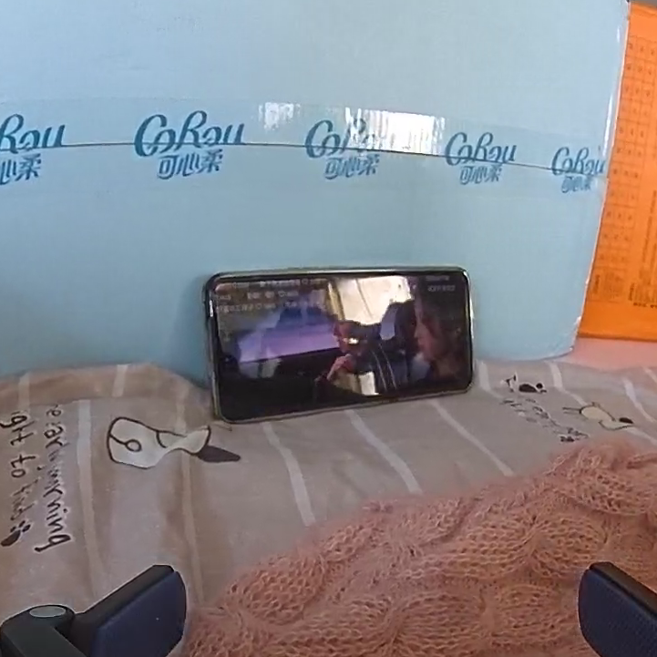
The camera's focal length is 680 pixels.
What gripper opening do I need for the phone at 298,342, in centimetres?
Something like 7.4cm.
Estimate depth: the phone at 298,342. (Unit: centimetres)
I'd estimate 35.1cm.
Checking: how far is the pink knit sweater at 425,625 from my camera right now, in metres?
It's 0.190m away.
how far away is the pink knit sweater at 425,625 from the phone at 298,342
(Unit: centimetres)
Close to 19.6cm.
